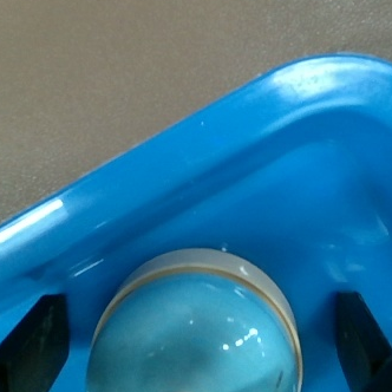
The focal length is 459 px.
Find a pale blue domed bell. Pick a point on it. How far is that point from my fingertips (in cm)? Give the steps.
Where the fingertips would meet: at (201, 301), depth ≈ 16.4 cm
Pale blue domed bell: at (207, 311), depth ≈ 11.6 cm
Ahead = object depth - fingertip depth = 11.6 - 16.4 = -4.8 cm
Right of the fingertips ≈ 0.5 cm
Down from the fingertips ≈ -1.5 cm
Total distance = √(ahead² + right² + down²) = √((-4.8)² + 0.5² + (-1.5)²) = 5.1 cm
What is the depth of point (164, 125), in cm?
14.7
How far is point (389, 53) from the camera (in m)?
0.144
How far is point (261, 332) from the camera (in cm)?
11.6
